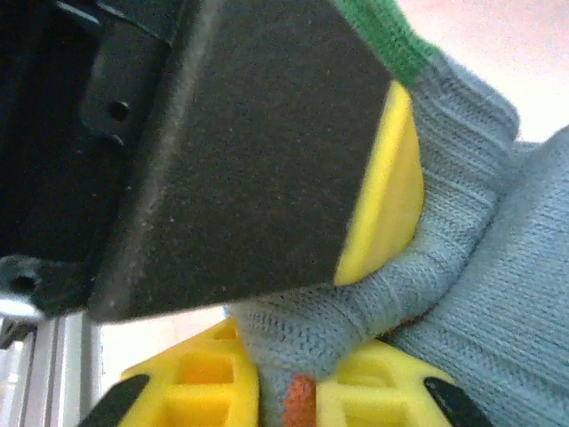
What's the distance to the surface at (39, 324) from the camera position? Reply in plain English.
Close to 245 millimetres.
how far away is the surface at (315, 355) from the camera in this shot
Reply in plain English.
I'd say 65 millimetres.
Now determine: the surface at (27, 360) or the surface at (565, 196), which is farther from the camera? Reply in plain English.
the surface at (27, 360)
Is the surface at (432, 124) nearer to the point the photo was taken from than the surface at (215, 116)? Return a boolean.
False
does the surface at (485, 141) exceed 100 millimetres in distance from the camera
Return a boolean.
False
